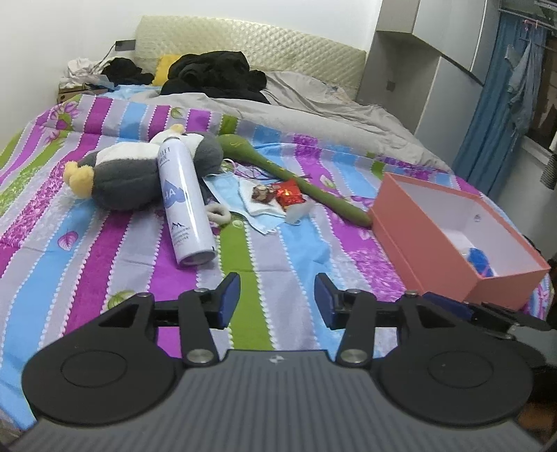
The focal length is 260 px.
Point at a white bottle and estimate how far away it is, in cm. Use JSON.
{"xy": [186, 215], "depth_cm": 35.5}
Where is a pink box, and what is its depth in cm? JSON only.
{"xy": [422, 222], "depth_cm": 38.1}
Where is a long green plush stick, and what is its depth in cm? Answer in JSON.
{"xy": [236, 148], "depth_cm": 65.4}
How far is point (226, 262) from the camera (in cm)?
38.3
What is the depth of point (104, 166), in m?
0.34
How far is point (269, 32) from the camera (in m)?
1.65
